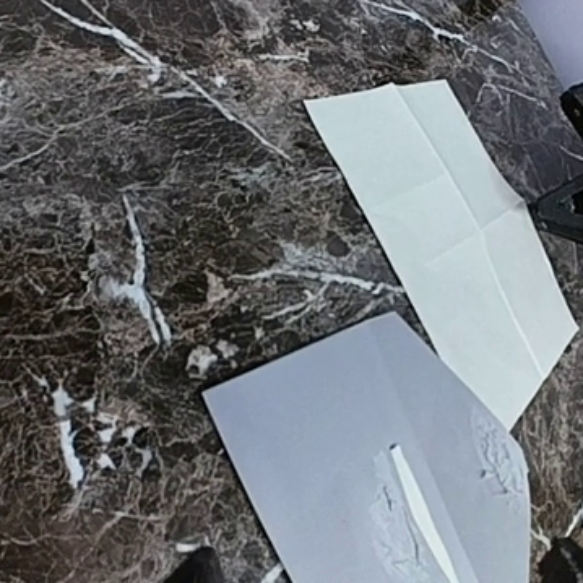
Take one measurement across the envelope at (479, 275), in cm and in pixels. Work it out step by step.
Physical size ≈ 25.6 cm
Endpoints: (379, 88), (539, 386)
Apparent size = √((539 - 379)² + (386 - 88)²) = 338 px
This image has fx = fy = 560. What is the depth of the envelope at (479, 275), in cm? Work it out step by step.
Depth = focal length × physical size / apparent size = 560 × 25.6 / 338 = 42.4 cm
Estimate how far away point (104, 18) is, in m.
0.256
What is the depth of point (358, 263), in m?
0.324
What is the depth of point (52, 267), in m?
0.205
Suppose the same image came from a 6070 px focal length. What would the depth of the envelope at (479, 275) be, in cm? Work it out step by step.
Depth = focal length × physical size / apparent size = 6070 × 25.6 / 338 = 459.7 cm
